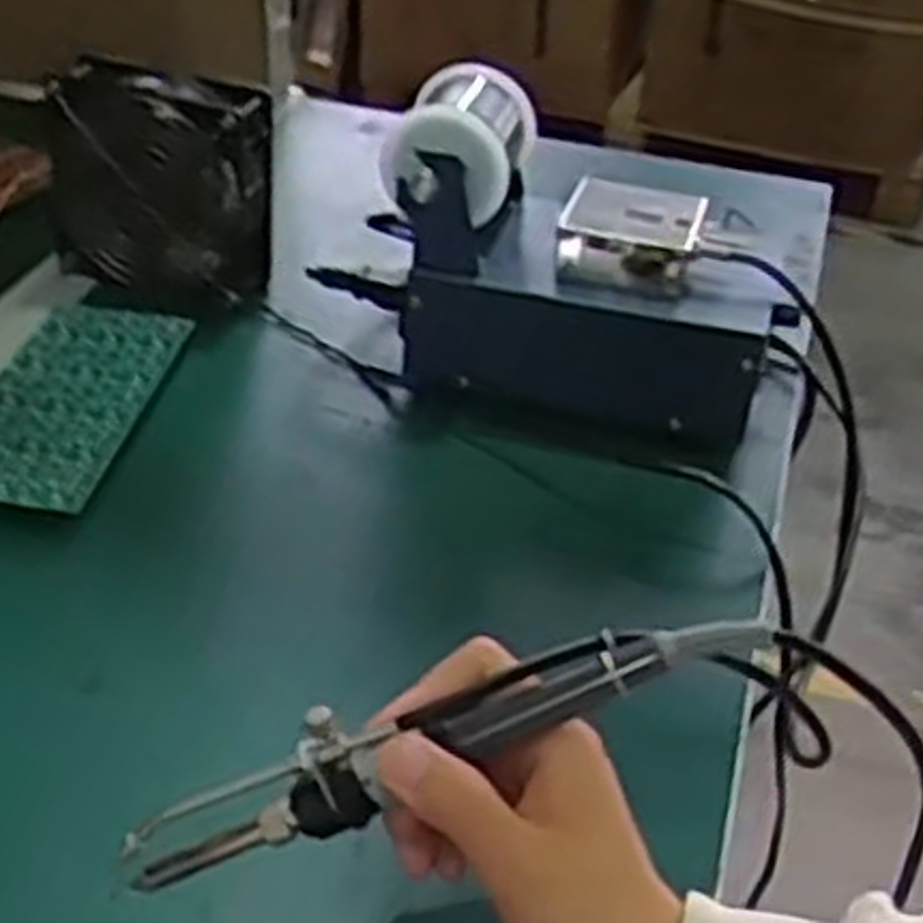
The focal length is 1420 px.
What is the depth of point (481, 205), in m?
0.650
